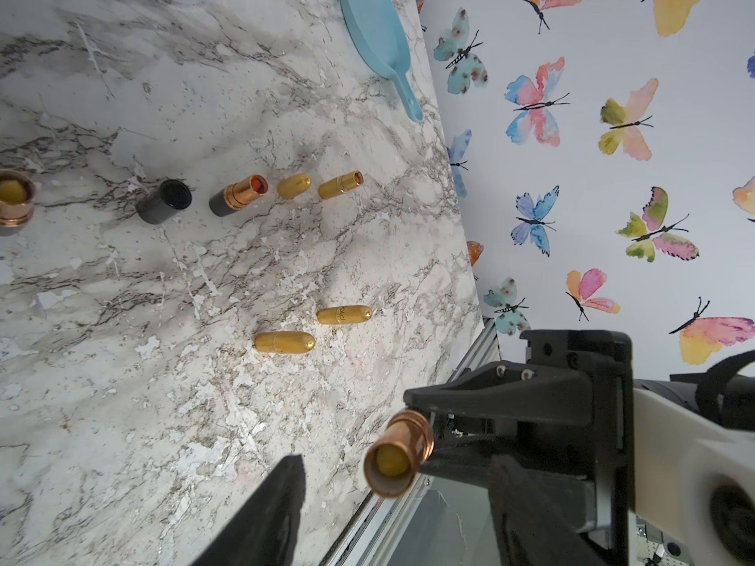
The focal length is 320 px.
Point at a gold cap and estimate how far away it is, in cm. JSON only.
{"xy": [348, 181], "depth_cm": 35.6}
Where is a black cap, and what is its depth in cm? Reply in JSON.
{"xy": [168, 199], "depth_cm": 21.3}
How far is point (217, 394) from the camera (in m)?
0.27
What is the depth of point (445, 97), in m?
0.73
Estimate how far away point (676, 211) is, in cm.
57.7
